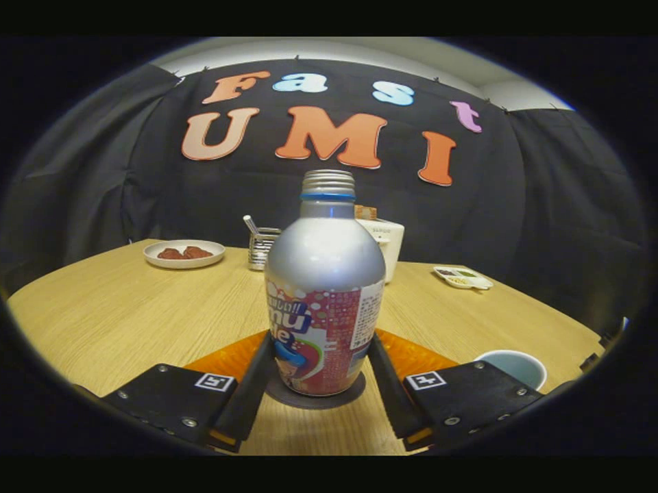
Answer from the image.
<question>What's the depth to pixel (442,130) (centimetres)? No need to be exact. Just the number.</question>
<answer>60</answer>
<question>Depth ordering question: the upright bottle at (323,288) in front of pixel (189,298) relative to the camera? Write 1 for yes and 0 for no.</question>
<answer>1</answer>
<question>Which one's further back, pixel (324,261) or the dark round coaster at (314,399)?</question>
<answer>dark round coaster at (314,399)</answer>
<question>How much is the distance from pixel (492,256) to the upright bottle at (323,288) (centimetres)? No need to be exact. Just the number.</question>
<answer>89</answer>
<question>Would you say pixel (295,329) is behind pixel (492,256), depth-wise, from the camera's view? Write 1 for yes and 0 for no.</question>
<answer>0</answer>
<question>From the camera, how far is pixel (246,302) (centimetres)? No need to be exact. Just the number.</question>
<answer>29</answer>
